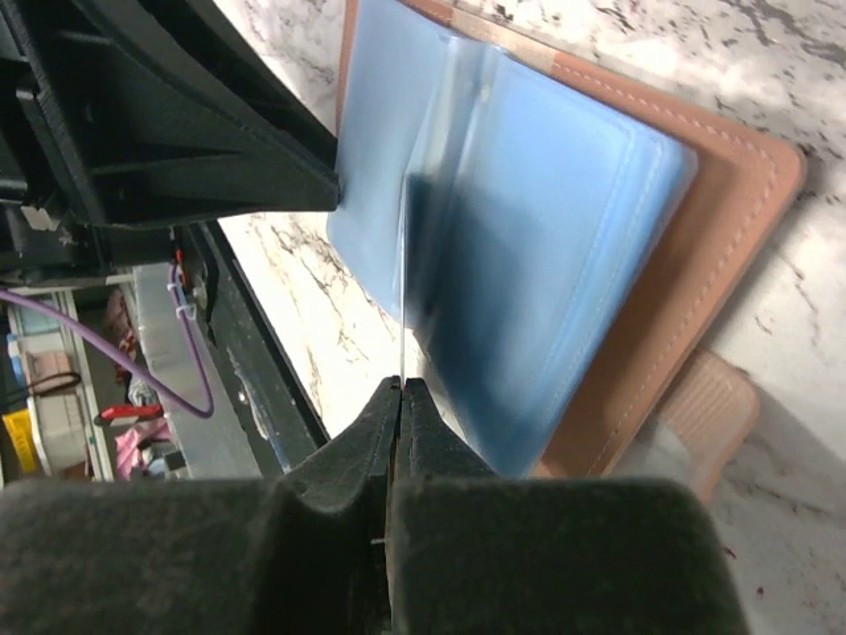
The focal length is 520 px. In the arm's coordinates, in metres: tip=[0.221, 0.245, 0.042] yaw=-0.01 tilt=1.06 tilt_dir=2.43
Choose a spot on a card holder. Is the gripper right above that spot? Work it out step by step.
Card holder: pixel (542, 192)
Where the gripper would land: (446, 377)
Gap right in the image ≈ 0.037 m
Gap up in the image ≈ 0.054 m
Image right, in the arm's axes = (cos(yaw), sin(yaw)) = (cos(-0.01), sin(-0.01)) = (1.000, -0.010)
Image up, in the arm's axes = (-sin(yaw), cos(yaw)) = (0.010, 1.000)
Move = gap right · image right + gap up · image up = 0.037 · (1.000, -0.010) + 0.054 · (0.010, 1.000) = (0.038, 0.054) m
New position = tip + move = (0.221, 0.245) + (0.038, 0.054) = (0.259, 0.299) m
Length of the move = √(0.038² + 0.054²) = 0.066 m
Lined up (within 0.02 m)? 0.066 ≥ 0.02, so no
